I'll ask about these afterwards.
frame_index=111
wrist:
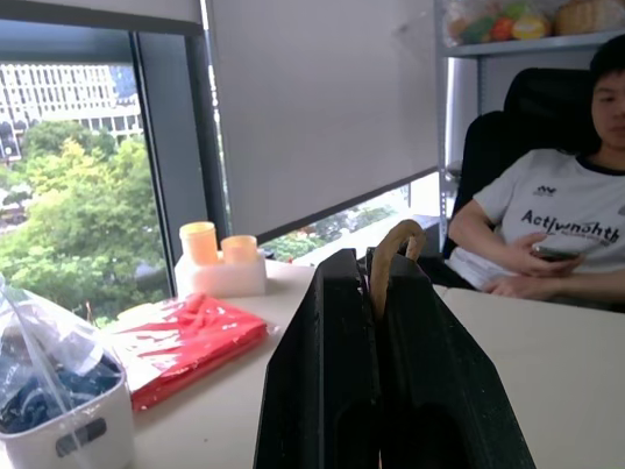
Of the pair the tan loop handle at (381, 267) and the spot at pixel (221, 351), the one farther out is the spot at pixel (221, 351).
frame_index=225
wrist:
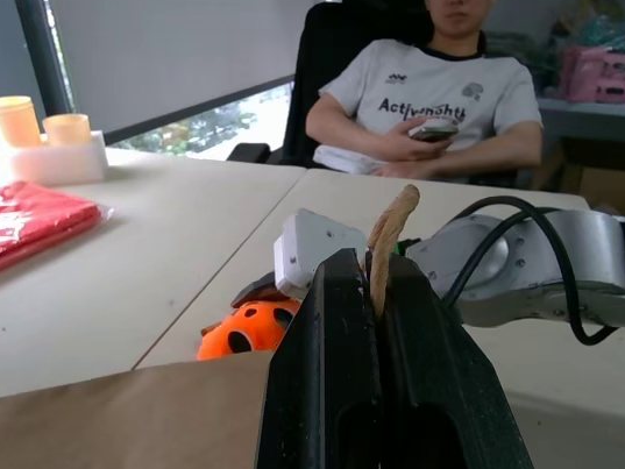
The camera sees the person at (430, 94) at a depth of 102 cm.
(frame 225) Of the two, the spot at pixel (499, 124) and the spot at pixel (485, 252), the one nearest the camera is the spot at pixel (485, 252).
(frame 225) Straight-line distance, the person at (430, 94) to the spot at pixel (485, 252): 86 cm.
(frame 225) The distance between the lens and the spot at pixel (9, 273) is 47 cm.
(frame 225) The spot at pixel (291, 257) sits 26 cm from the camera.
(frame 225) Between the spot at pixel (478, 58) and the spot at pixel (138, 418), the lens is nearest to the spot at pixel (138, 418).
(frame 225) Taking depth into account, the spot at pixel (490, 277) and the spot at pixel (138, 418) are 22 cm apart.
